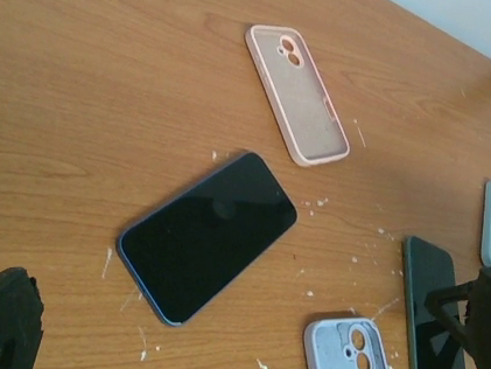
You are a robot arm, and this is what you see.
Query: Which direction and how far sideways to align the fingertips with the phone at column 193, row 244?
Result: Left 41 mm
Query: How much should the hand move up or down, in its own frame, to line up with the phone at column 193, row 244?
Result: Down 134 mm
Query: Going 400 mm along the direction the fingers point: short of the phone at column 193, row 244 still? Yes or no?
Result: No
